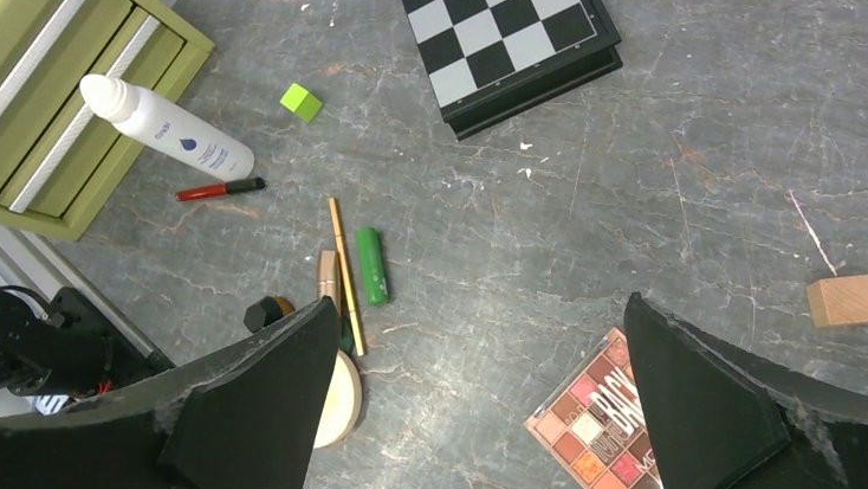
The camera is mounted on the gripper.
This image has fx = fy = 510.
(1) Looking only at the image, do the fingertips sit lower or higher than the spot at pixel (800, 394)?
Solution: higher
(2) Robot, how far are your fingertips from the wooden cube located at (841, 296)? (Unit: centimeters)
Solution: approximately 29cm
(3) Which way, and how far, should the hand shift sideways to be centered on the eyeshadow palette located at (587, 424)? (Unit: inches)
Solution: 3in right
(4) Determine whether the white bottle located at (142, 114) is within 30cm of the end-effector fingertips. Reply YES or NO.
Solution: NO
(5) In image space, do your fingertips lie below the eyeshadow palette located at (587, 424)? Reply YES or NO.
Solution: NO
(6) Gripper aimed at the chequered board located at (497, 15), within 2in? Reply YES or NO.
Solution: NO
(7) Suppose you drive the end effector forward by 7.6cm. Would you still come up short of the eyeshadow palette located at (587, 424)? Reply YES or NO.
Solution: NO
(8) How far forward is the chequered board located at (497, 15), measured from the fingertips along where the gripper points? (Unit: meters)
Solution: approximately 0.36m
